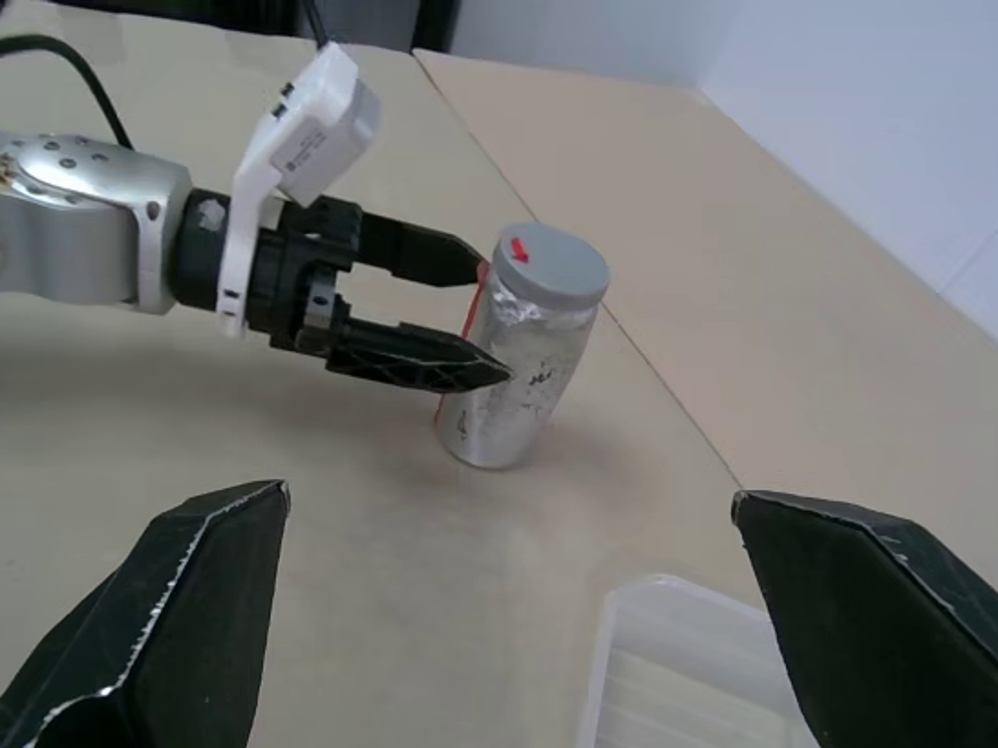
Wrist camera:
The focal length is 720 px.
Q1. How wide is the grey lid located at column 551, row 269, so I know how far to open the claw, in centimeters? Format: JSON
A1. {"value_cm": 4.9}

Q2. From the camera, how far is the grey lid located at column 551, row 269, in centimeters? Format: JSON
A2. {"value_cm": 29.8}

